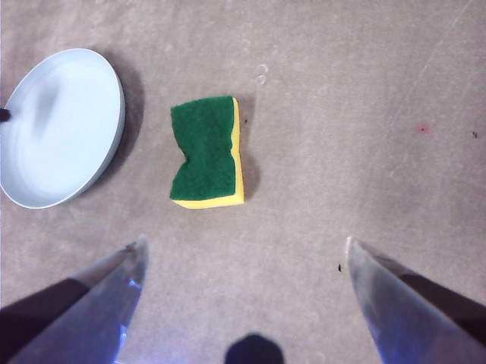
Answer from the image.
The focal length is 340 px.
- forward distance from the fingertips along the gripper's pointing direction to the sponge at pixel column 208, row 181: 169 mm
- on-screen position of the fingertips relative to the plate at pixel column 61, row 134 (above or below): below
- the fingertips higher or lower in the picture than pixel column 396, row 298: higher
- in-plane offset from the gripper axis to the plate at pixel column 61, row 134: 232 mm to the left, 28 mm down
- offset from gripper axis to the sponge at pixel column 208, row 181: 36 mm to the left, 39 mm down
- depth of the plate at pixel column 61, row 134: 428 mm
